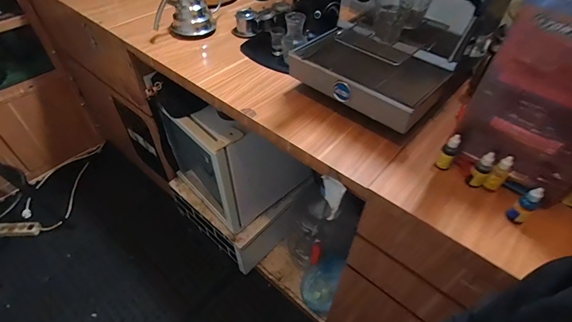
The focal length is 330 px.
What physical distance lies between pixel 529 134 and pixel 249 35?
83.0cm

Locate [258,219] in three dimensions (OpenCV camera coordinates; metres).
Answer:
(-0.120, 0.251, 1.400)

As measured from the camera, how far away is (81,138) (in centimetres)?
208.0

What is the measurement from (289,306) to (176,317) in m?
0.505

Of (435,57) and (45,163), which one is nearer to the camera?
(435,57)

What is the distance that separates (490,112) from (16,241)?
2079mm

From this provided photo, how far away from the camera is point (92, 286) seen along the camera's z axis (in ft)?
4.957

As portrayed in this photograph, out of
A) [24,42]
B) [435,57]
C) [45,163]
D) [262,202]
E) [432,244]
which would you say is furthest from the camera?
[45,163]

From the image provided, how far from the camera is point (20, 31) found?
1665 millimetres

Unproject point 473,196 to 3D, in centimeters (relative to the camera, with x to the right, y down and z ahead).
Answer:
(36.7, 6.9, 63.7)

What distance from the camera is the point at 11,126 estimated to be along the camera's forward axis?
1722 mm

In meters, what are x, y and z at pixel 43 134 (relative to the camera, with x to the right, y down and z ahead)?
(-1.392, -0.154, 1.870)

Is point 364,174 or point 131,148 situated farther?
point 131,148

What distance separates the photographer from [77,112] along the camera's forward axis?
1.982 meters

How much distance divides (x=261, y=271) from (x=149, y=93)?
0.914m

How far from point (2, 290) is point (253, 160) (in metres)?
1.309

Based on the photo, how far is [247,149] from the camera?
1.364 m

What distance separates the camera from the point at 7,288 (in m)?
1.497

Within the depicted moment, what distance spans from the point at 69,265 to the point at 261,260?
93.5cm

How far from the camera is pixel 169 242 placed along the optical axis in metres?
1.632

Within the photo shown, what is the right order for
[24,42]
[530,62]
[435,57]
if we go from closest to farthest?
[530,62], [435,57], [24,42]

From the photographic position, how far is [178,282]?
1.528 meters
